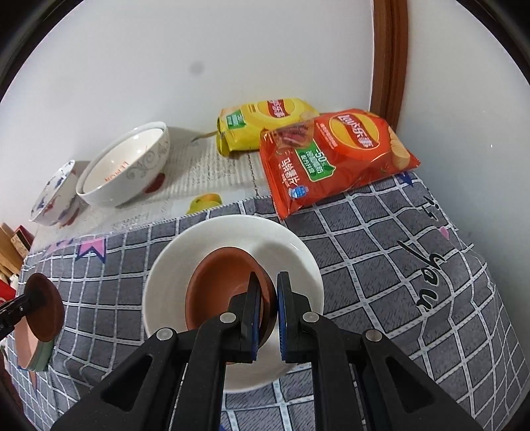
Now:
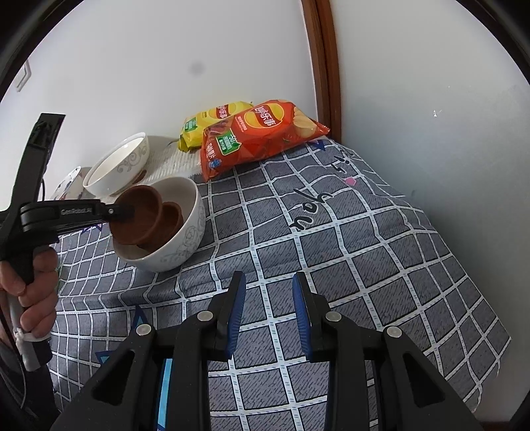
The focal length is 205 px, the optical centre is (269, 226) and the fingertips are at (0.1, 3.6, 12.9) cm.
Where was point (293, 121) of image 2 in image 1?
[391, 146]
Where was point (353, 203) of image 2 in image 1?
[462, 270]
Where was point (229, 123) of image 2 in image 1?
[310, 130]
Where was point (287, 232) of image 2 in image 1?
[417, 314]
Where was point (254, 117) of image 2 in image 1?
[343, 129]
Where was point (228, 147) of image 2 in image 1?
[317, 170]
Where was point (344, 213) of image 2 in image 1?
[458, 283]
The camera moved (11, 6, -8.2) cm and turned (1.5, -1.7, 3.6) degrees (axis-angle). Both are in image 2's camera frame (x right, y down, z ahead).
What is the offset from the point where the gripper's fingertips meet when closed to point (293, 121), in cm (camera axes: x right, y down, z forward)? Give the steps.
In image 1: (391, 146)
Lens distortion: too large to triangulate
Depth ~ 28.2 cm
Right of the camera ~ 3.8 cm
Down from the camera ~ -16.0 cm
From the fingertips = (right, down, depth) - fingertips = (3.8, -16.0, 28.2) - (0.1, 3.6, 12.9) = (3.7, -19.6, 15.3) cm
If I closed now, would that point be between the fingertips? no
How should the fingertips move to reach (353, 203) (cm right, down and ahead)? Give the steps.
In image 1: (462, 270)
Lens distortion: too large to triangulate
Depth ~ 20.7 cm
Right of the camera ~ 9.2 cm
Down from the camera ~ -2.4 cm
From the fingertips = (right, down, depth) - fingertips = (9.2, -2.4, 20.7) - (0.1, 3.6, 12.9) = (9.1, -6.0, 7.8) cm
If I closed now, would that point be between the fingertips? no
